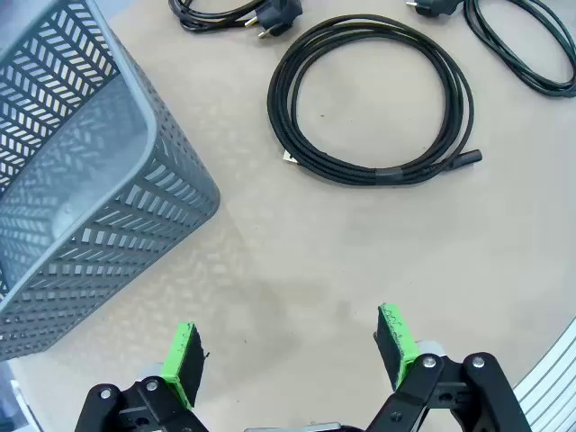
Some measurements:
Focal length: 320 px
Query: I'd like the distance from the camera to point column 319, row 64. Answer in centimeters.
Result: 26.8 cm
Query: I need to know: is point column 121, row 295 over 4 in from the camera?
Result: yep
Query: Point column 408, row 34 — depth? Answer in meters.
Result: 0.253 m
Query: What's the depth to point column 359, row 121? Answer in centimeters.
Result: 25.7 cm
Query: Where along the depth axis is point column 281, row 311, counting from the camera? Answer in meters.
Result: 0.245 m
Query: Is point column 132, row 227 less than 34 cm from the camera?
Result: yep
